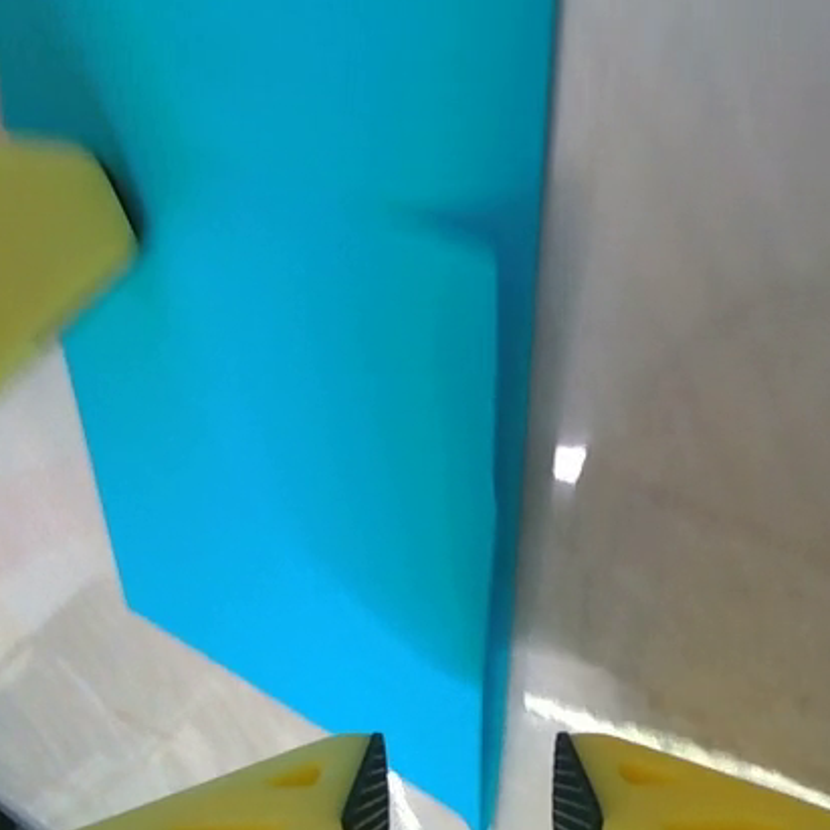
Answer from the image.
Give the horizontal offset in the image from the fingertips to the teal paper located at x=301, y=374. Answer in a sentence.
With respect to the gripper tips, the lateral displacement of the teal paper is 2.2 centimeters to the left.

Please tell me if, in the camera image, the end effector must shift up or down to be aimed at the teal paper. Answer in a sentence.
To point right at the teal paper, the image-frame shift for the gripper is up.

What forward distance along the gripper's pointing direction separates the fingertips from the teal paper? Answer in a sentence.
The approach depth from the fingertips to the teal paper is about 3.2 centimeters.

